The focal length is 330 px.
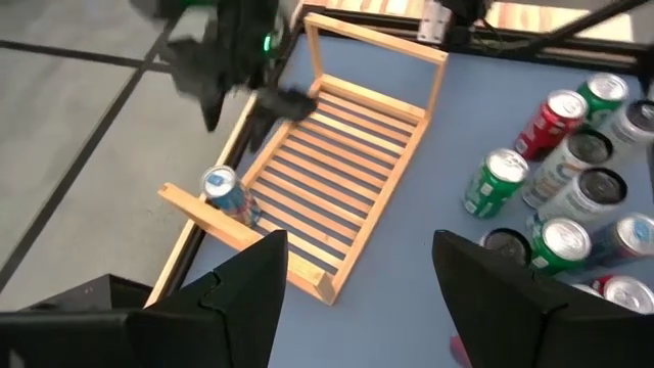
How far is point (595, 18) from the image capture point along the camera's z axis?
603 mm

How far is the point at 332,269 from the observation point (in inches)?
21.22

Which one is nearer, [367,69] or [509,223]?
[509,223]

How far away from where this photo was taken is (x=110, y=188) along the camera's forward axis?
5.149ft

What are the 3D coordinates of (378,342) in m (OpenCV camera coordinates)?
(0.072, 0.229, 0.485)

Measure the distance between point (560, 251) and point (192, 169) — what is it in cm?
151.7

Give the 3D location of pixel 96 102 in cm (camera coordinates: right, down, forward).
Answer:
(-133.0, -48.3, 186.5)

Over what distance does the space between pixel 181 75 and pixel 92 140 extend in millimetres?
1783

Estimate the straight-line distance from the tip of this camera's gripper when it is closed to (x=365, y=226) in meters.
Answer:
0.448

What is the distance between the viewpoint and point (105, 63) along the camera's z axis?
6.627 ft

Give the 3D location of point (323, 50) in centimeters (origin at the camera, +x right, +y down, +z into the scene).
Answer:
(-1.6, -33.2, 80.1)

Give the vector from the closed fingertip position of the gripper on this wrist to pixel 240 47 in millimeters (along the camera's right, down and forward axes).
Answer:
(-99, -158, 217)

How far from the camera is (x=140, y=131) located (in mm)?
1729

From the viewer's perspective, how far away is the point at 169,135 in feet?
5.565

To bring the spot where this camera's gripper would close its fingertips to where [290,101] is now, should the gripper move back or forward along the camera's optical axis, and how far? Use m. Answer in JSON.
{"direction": "forward", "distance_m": 0.262}

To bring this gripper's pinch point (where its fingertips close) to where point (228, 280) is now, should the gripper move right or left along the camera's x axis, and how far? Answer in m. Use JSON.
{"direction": "left", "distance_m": 0.032}

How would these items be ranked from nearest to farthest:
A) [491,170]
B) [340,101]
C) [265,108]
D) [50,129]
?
[265,108]
[491,170]
[340,101]
[50,129]

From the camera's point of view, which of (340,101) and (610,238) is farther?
(340,101)

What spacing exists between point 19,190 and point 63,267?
56.1 centimetres

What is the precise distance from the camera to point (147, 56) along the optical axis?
201.7 cm

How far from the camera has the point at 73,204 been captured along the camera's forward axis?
1.543 meters

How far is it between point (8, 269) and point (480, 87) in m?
1.939

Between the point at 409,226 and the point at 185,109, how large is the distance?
1.590 m

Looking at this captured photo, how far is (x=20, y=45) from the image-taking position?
2.184m

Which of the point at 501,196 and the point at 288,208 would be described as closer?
the point at 501,196

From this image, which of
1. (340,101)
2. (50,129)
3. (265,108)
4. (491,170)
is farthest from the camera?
(50,129)

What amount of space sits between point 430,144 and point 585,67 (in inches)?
15.06
